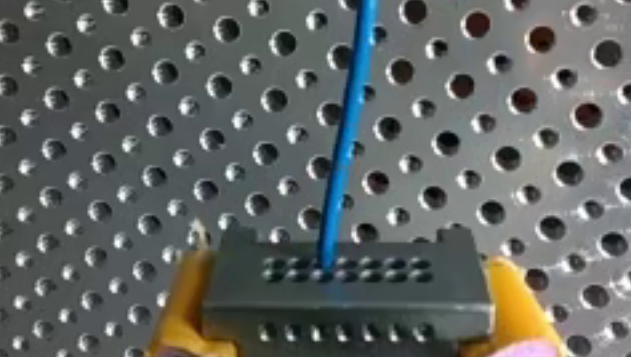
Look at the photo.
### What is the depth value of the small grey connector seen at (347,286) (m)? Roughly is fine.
0.12 m

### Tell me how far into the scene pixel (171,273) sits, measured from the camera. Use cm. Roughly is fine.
31 cm

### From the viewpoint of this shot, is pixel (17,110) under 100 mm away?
No

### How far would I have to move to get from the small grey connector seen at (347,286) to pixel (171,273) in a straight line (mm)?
202 mm

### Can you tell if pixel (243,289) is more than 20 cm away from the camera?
No

